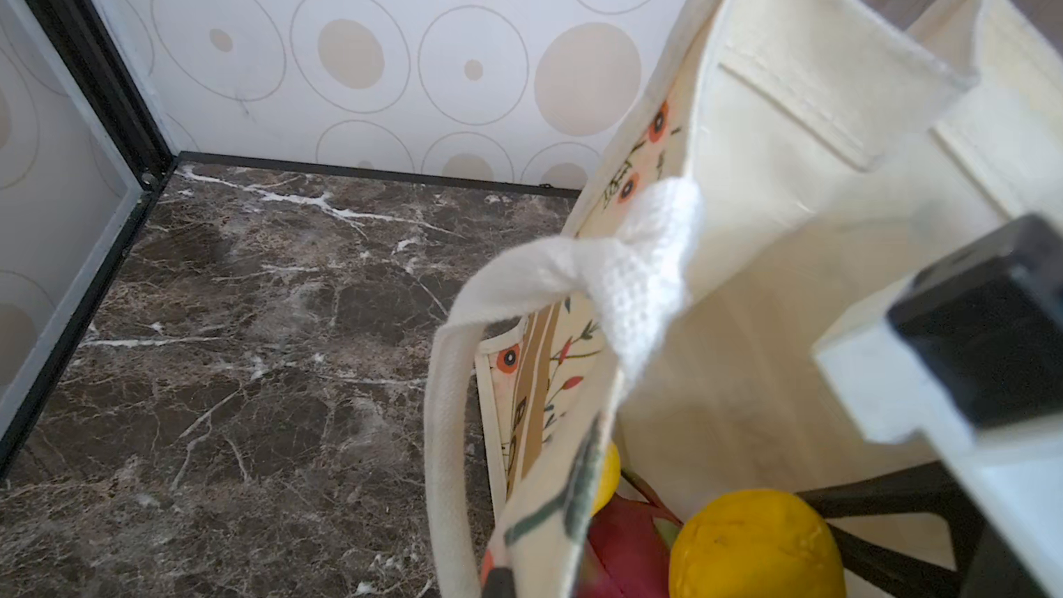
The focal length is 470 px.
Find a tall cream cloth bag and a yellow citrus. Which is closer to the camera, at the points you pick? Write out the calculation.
Tall cream cloth bag: pixel (823, 146), depth ≈ 13.5 cm
Yellow citrus: pixel (753, 564), depth ≈ 17.1 cm
Comparison: 13.5 < 17.1
Answer: tall cream cloth bag
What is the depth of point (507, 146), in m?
0.51
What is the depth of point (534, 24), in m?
0.42
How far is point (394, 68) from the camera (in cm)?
44.1
